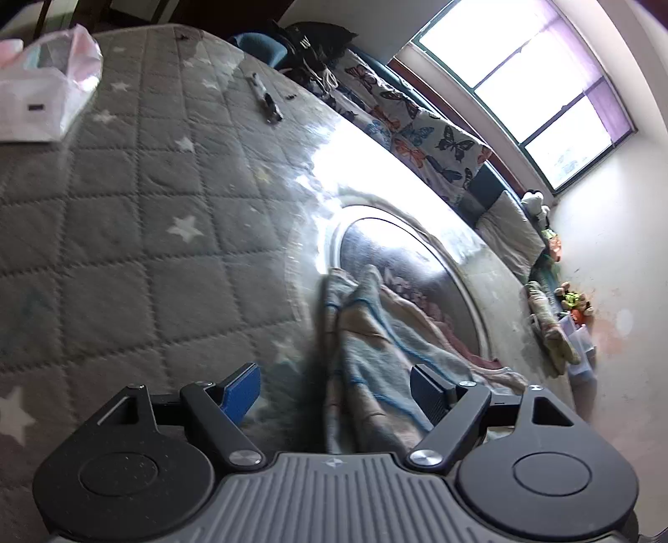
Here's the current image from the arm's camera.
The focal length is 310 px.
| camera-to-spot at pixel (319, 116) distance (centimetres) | 42.9 |
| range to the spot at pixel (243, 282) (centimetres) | 19.3 |
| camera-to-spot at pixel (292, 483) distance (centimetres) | 5.3 |
